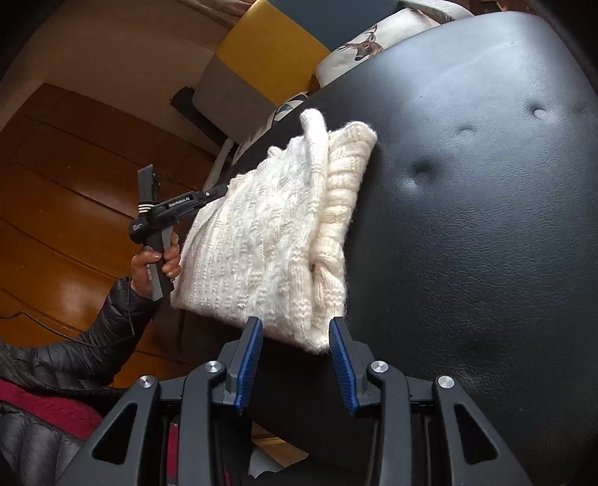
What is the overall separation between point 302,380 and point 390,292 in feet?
0.347

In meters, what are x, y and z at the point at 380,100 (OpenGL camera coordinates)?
(0.109, 0.201, -0.223)

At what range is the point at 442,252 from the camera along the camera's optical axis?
0.416 feet

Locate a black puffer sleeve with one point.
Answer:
(93,337)

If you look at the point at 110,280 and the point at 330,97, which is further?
the point at 110,280

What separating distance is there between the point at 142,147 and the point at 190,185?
494 millimetres

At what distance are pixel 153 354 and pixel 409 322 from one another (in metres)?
1.440

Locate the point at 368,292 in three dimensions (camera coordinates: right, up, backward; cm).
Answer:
(5.5, -2.3, -16.3)

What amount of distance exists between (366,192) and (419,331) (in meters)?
0.131

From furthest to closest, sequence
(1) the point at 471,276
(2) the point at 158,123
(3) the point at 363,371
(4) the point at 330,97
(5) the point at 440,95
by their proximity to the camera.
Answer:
1. (2) the point at 158,123
2. (4) the point at 330,97
3. (5) the point at 440,95
4. (1) the point at 471,276
5. (3) the point at 363,371

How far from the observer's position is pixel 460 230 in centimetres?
12.0

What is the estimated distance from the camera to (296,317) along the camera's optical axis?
155mm

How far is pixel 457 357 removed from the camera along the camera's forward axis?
98 mm

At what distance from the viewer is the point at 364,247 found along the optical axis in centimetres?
18.0

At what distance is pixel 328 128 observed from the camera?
11.54 inches

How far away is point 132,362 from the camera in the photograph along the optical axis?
1.018 m

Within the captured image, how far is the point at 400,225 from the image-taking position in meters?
0.160

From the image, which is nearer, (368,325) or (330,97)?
(368,325)
